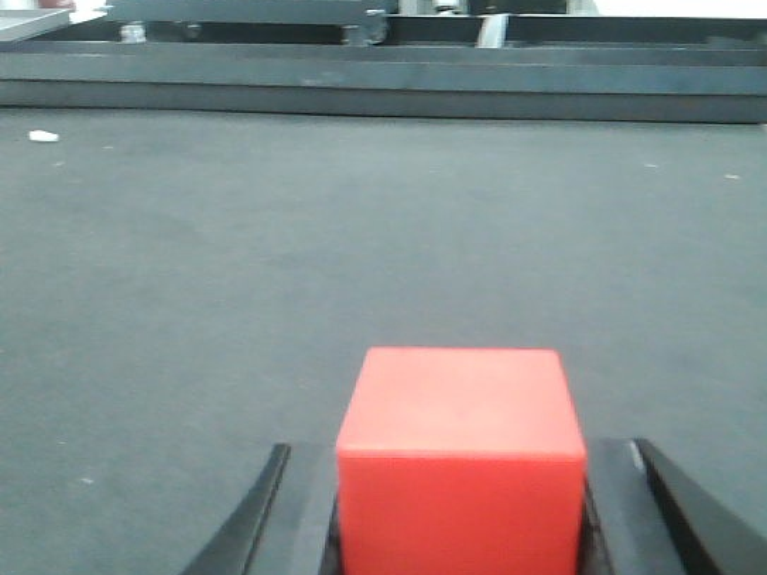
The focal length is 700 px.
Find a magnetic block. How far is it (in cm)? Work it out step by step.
Position in the image: (462, 455)
Edge pixels: (339, 494), (582, 497)
Span in pixels = sqrt((582 - 339)^2 + (497 - 494)^2) = 243 px
True span ≈ 3.5 cm
Depth = focal length * true span / span in pixels = 700 * 3.5 / 243 = 10.1 cm
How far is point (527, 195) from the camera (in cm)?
78.1
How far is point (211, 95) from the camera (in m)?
1.033
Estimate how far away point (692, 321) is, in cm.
55.6
